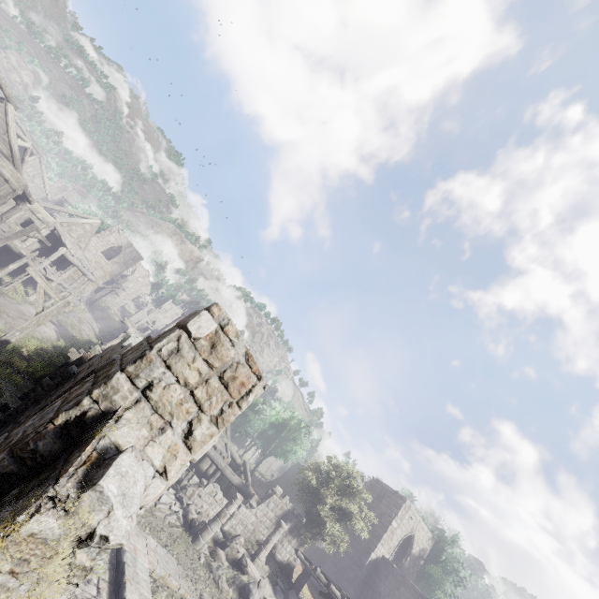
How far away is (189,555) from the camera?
1354cm

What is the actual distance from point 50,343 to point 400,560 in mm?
33869

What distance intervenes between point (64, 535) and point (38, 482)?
1.75 feet

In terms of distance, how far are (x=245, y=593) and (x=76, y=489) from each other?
53.5ft

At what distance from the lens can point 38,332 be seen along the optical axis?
21.7m

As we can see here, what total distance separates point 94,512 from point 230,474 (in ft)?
68.2

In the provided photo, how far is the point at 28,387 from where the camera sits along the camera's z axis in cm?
1489

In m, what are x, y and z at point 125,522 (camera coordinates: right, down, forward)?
(-1.38, 1.77, 2.37)

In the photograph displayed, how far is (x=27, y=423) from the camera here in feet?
11.6

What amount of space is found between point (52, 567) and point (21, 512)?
433 mm

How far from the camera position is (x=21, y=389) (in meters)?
14.0

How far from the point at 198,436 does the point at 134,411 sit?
773mm

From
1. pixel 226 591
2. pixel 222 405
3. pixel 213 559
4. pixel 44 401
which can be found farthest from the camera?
pixel 213 559

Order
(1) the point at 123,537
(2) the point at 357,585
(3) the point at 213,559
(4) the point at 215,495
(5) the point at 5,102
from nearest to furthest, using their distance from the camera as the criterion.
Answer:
1. (1) the point at 123,537
2. (3) the point at 213,559
3. (4) the point at 215,495
4. (5) the point at 5,102
5. (2) the point at 357,585

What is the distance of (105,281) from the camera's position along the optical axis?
44.2 metres

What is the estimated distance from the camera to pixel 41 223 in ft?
81.0

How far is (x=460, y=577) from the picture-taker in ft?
93.6

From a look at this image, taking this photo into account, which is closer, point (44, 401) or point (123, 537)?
point (123, 537)

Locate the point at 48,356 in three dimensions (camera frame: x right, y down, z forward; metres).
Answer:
(-16.89, 3.80, 20.12)

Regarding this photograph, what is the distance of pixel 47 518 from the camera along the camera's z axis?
2127 mm

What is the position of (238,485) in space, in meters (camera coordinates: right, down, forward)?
(-4.14, 12.54, 20.22)

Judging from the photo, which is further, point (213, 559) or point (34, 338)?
point (34, 338)

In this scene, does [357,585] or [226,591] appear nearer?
[226,591]
